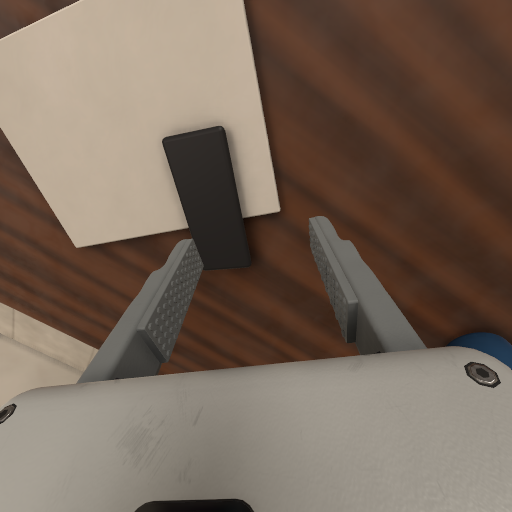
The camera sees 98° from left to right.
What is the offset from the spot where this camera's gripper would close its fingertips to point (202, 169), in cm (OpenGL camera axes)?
(-4.7, 6.8, -5.8)

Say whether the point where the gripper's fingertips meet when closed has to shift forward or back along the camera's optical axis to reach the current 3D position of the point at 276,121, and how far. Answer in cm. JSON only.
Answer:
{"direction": "forward", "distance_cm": 4.8}

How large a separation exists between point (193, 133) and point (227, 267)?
0.439 ft

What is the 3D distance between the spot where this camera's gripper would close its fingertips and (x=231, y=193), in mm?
83

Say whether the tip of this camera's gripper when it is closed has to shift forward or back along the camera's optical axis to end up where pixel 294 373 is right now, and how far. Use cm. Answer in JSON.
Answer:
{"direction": "back", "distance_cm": 10.2}

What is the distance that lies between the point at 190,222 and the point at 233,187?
5.9 cm

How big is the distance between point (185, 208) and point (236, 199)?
2.11 inches

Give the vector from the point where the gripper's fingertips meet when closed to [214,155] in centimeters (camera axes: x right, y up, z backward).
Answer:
(-3.5, 7.8, -5.1)

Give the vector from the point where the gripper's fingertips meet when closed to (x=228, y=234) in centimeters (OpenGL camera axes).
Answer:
(-2.6, 1.1, -8.5)

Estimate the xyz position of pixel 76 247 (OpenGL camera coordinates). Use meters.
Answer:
(-0.225, 0.011, -0.279)

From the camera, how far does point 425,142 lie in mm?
186

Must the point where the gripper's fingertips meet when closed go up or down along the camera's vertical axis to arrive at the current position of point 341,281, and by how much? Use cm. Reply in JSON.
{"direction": "down", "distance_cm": 2.0}

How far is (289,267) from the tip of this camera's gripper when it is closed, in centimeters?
12.3

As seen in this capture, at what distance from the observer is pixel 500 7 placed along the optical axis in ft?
0.48

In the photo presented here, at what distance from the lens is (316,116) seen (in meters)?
0.19

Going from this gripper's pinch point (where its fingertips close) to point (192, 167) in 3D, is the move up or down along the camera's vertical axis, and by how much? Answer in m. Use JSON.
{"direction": "up", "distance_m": 0.070}

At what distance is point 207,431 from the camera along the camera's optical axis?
0.125 feet

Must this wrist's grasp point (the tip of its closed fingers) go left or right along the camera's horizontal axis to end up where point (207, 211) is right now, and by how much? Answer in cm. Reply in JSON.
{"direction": "left", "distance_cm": 4.6}

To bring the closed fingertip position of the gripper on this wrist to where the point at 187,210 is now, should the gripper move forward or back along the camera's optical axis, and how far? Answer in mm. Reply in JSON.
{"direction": "forward", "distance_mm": 79}

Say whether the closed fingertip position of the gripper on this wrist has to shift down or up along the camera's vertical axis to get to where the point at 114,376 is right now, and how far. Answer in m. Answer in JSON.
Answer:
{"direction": "down", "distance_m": 0.048}
